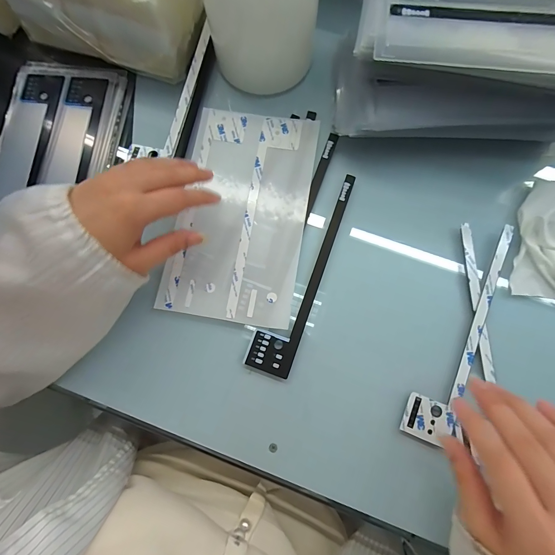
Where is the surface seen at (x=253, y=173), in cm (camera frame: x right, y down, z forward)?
(-2.6, -11.2, 32.7)

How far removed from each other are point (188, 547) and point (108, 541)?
57 mm

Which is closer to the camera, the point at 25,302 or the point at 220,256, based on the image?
the point at 25,302

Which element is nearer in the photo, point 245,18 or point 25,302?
point 25,302

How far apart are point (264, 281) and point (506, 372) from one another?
15.06 inches

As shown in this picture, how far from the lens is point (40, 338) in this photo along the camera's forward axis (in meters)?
0.230

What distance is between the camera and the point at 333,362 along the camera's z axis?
1.139 ft

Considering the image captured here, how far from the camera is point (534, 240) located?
0.989 ft

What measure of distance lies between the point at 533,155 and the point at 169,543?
501 mm

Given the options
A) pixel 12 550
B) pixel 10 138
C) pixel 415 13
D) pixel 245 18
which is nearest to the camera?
pixel 12 550

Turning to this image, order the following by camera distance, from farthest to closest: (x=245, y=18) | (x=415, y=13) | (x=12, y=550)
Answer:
(x=245, y=18) → (x=415, y=13) → (x=12, y=550)

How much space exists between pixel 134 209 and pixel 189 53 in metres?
0.227

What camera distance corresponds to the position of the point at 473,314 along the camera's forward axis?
296 mm

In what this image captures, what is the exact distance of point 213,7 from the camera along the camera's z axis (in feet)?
0.923

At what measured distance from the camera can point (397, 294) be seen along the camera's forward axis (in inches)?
12.87

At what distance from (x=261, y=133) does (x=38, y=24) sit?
10.72 inches

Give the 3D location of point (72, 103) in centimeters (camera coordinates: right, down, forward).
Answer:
(-22.7, -19.3, 33.4)

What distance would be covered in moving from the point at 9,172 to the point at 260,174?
263 mm

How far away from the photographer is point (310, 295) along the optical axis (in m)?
0.304

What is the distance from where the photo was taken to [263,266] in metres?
0.307

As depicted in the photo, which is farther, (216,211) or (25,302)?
(216,211)

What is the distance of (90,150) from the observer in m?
0.326

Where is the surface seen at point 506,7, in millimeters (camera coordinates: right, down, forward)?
(180, -213, 238)
